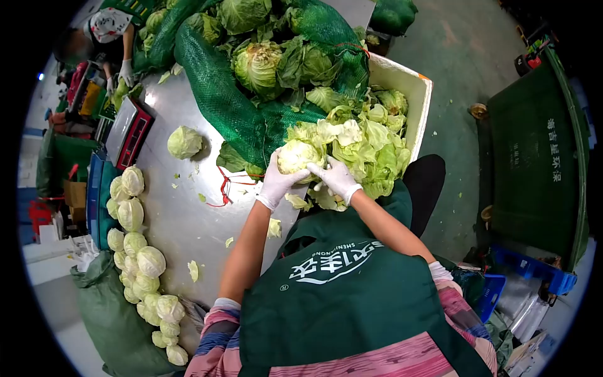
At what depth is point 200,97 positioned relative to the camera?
40.6 centimetres

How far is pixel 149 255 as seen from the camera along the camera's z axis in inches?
20.39

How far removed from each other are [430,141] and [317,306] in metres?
1.479

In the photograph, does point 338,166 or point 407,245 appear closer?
point 407,245

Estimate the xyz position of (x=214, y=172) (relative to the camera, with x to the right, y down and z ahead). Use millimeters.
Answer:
(-316, -63, 582)

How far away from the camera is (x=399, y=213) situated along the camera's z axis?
1.503 ft

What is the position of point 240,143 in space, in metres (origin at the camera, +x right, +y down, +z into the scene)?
(-0.182, -0.126, 0.472)

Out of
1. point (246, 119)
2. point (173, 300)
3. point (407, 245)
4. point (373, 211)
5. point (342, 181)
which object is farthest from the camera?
point (173, 300)

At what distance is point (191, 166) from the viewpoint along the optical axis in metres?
0.592

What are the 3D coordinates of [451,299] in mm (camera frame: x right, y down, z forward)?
(202, 153, 186)

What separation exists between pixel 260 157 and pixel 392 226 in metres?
0.371

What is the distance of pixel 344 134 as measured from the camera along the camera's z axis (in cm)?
56.3

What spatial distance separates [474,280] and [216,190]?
1.451 m

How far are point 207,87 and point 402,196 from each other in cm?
59.5

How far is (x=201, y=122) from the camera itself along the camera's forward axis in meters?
0.602

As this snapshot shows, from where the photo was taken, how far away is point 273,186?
419 mm

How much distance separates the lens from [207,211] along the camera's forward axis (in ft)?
1.921

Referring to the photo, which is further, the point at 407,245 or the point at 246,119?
the point at 246,119

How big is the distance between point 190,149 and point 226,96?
236mm

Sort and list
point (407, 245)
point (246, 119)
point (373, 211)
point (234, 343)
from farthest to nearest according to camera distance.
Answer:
point (246, 119), point (373, 211), point (407, 245), point (234, 343)

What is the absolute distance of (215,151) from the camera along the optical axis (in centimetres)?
58.2

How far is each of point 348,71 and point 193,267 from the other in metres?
0.866

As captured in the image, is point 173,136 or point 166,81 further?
point 166,81
